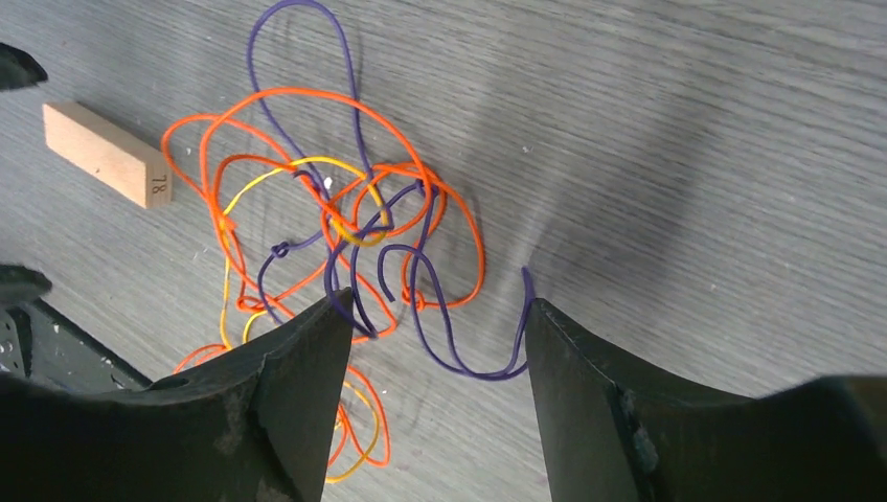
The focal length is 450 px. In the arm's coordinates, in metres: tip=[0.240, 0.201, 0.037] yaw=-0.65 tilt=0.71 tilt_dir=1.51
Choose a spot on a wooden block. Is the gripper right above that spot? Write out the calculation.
Wooden block: at (84, 138)
Where the gripper would land: (465, 280)
Gap right in the image ~ -0.194 m
Gap up in the image ~ 0.047 m
Image right, in the arm's axes = (cos(yaw), sin(yaw)) = (cos(-0.65), sin(-0.65)) = (0.796, -0.605)
Image up, in the arm's axes = (-sin(yaw), cos(yaw)) = (0.605, 0.796)
Move = gap right * image right + gap up * image up = -0.194 * (0.796, -0.605) + 0.047 * (0.605, 0.796) = (-0.126, 0.155) m
Goal = tip + move = (0.240, 0.201) + (-0.126, 0.155) = (0.114, 0.356) m
Length of the move = sqrt((-0.126)**2 + 0.155**2) = 0.200 m
Lined up (within 0.02 m)? 0.200 >= 0.02, so no
